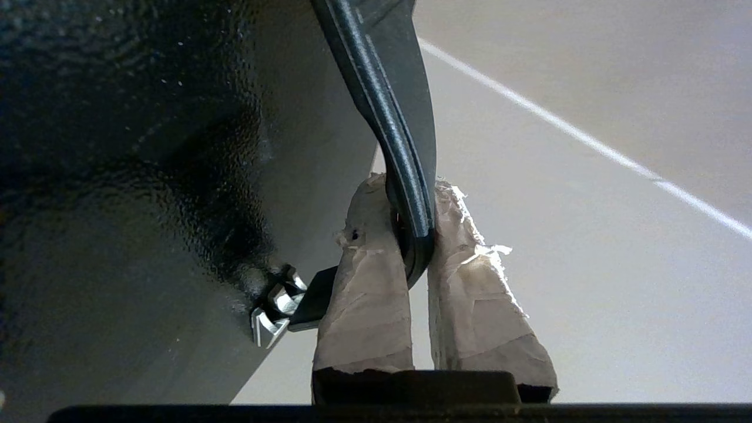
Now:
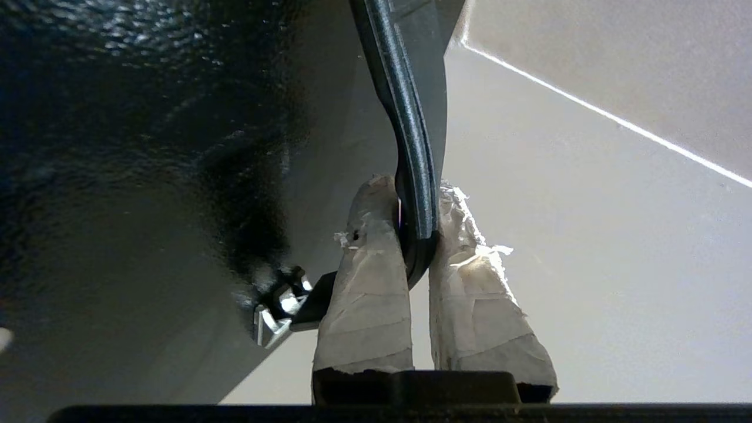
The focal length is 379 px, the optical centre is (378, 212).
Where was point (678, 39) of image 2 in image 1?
out of view
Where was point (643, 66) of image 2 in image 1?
out of view
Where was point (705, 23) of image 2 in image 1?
out of view
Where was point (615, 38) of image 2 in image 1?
out of view
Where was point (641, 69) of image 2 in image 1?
out of view
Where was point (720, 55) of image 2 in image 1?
out of view
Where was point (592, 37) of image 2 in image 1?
out of view
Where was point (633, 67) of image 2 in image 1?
out of view
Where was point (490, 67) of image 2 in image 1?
out of view
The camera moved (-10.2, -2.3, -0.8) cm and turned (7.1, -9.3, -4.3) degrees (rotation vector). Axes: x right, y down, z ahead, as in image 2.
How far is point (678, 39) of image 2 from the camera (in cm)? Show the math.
In image 1: out of view, so can't triangulate
Estimated depth ≈ 30.8 cm
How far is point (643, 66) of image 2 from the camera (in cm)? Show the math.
In image 1: out of view, so can't triangulate
Estimated depth ≈ 34.5 cm
